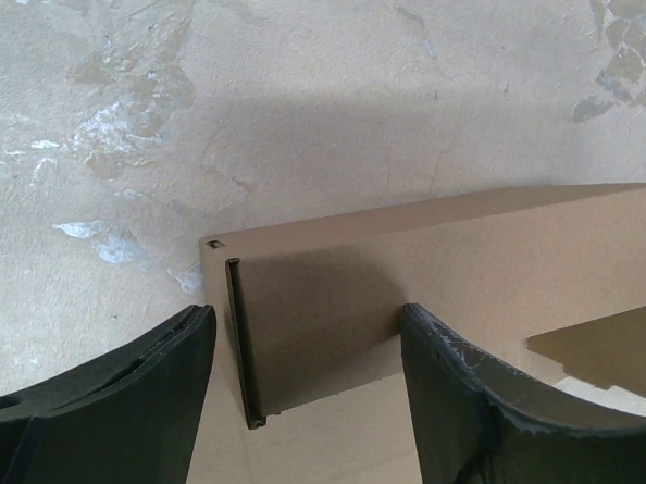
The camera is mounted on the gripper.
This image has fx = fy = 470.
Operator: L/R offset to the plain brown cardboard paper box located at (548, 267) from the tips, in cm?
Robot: Right 8.6 centimeters.
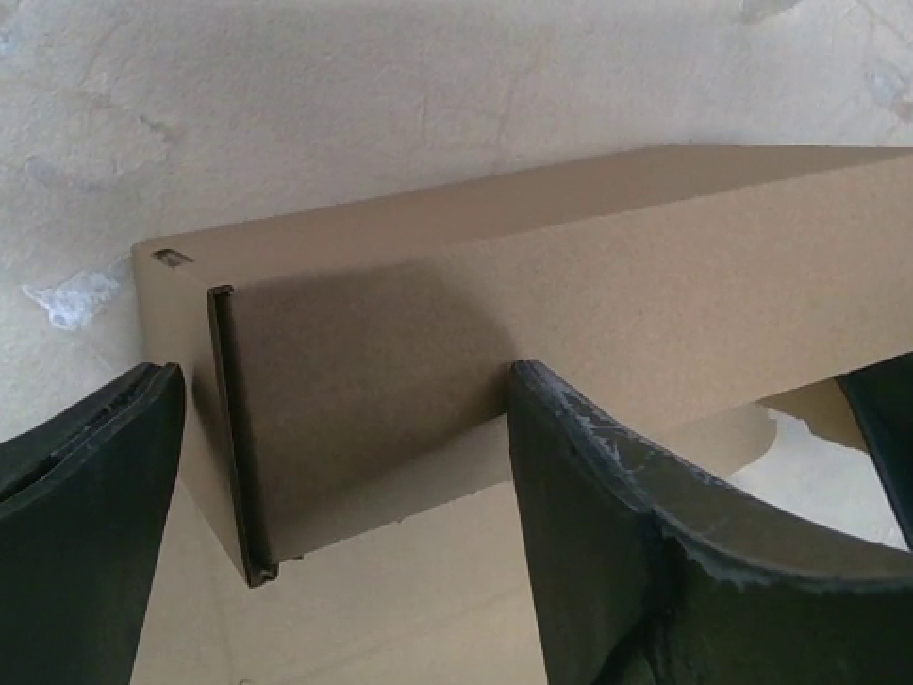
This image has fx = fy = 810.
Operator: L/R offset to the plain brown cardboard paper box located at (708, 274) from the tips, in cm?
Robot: Right 7.4 centimeters.
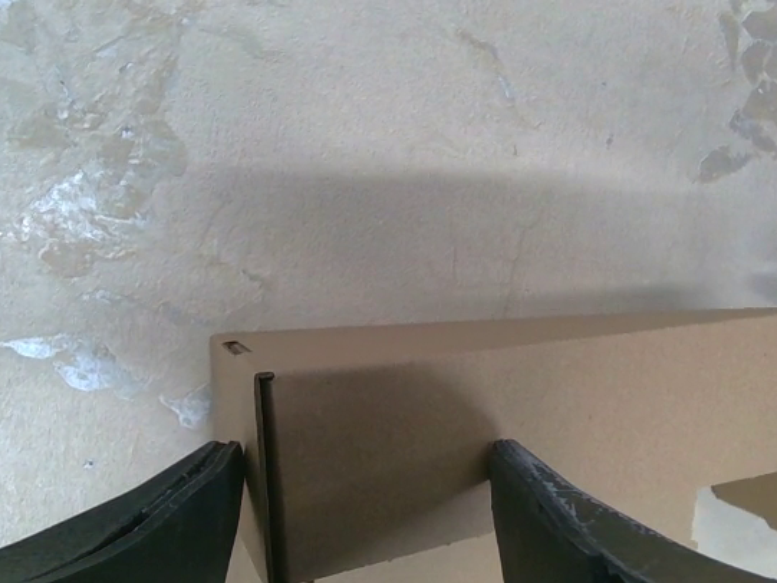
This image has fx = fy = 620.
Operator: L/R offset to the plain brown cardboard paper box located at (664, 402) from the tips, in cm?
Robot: Right 8.0 centimeters.
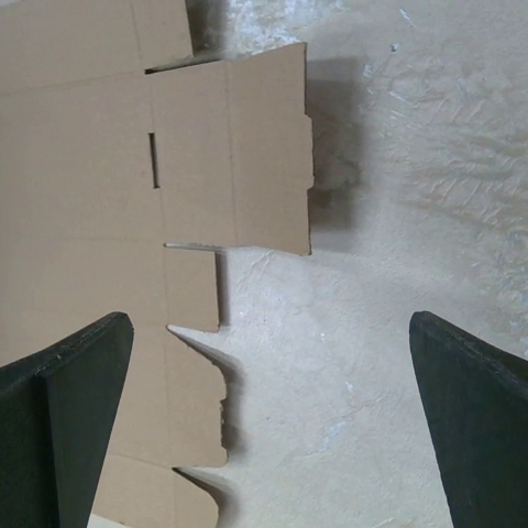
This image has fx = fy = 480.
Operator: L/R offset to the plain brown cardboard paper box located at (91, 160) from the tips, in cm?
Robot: Left 10.8 centimeters.
